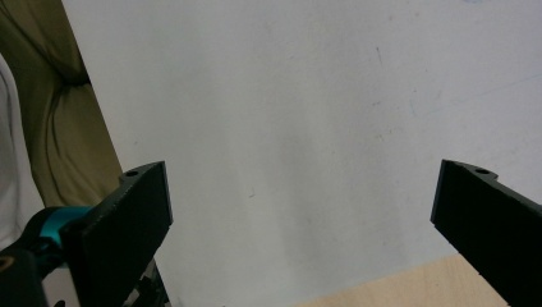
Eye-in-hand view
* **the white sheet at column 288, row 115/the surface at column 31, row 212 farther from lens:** The surface at column 31, row 212
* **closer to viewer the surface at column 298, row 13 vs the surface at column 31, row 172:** The surface at column 298, row 13
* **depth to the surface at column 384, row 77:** 23 centimetres
